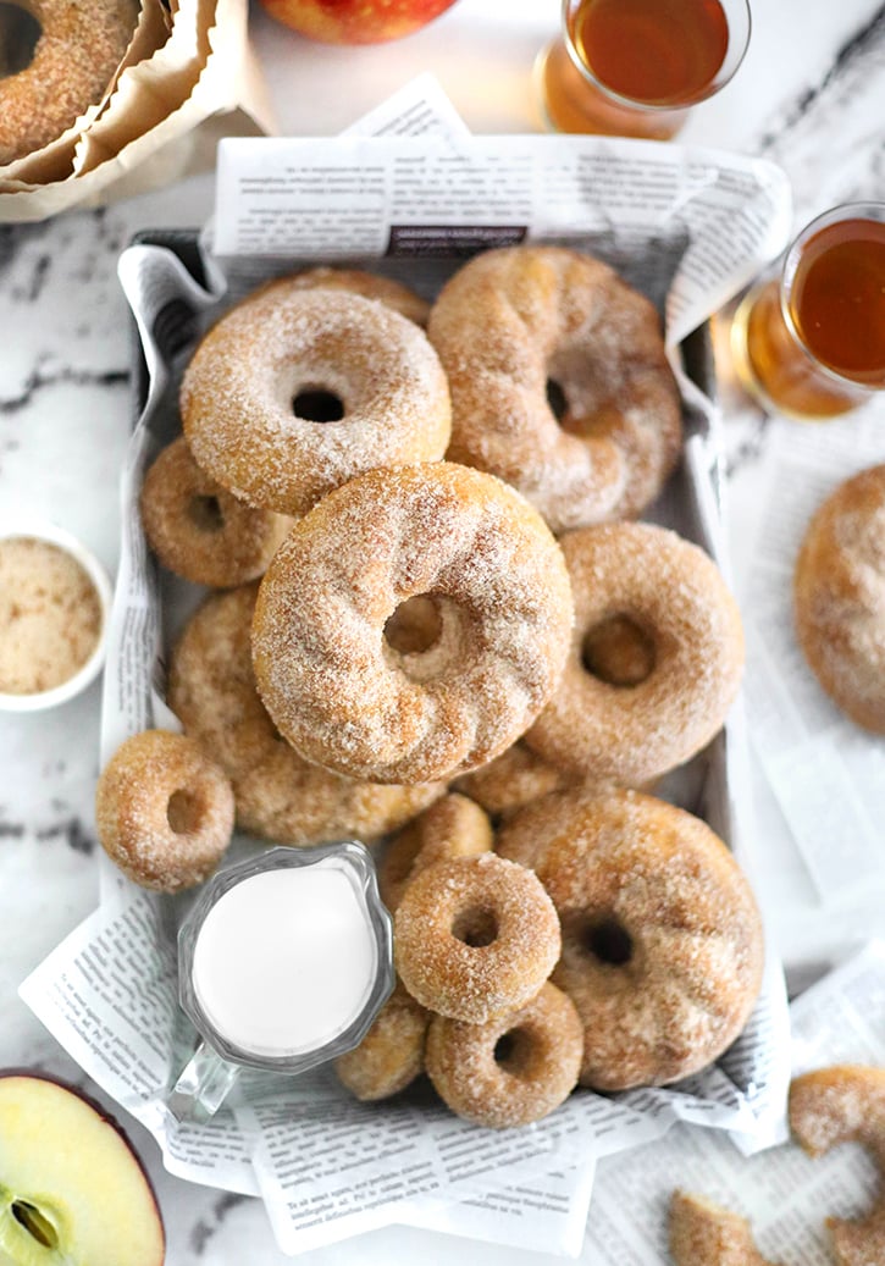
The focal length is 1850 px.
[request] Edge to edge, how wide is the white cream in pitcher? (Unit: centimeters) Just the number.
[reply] 5
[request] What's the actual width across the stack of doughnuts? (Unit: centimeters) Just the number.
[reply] 18
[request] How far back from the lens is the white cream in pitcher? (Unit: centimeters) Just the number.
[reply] 51
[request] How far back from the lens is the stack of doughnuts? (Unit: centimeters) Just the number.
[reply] 51
